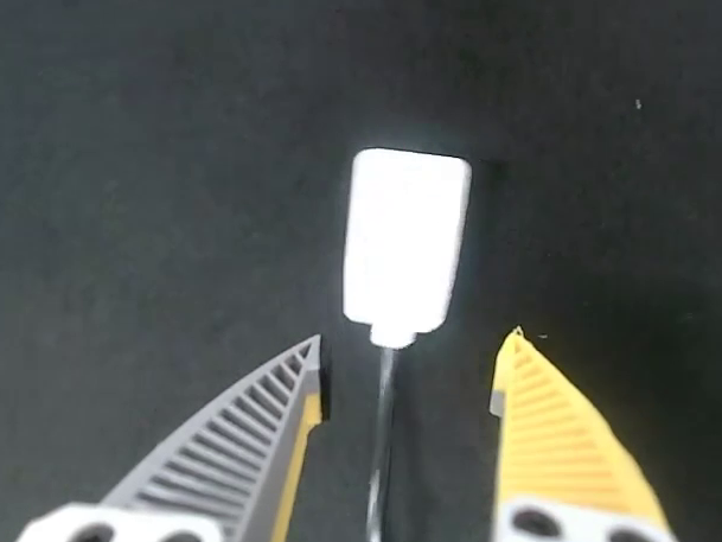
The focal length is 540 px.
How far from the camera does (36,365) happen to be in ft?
0.65

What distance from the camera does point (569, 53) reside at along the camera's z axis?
0.535 feet

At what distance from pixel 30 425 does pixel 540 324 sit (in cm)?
18.8

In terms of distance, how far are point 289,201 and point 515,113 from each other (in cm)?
7.6

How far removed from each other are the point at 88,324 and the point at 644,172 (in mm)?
192

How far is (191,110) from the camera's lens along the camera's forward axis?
18.2 centimetres

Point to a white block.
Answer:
(407, 240)

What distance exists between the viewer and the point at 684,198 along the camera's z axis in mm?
162

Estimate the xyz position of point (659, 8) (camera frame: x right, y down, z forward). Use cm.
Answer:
(8.7, -7.6, 15.8)

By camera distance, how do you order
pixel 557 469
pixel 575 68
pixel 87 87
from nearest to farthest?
pixel 557 469, pixel 575 68, pixel 87 87

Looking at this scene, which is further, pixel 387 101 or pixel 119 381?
pixel 119 381

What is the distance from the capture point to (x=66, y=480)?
0.20 metres

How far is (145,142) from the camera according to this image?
18.5 cm

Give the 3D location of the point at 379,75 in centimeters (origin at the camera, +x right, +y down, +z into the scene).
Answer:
(0.6, -6.2, 17.2)

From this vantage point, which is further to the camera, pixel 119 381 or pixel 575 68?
pixel 119 381

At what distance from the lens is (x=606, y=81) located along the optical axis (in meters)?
0.16

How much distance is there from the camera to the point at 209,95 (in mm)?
181

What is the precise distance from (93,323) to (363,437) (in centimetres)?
10.5
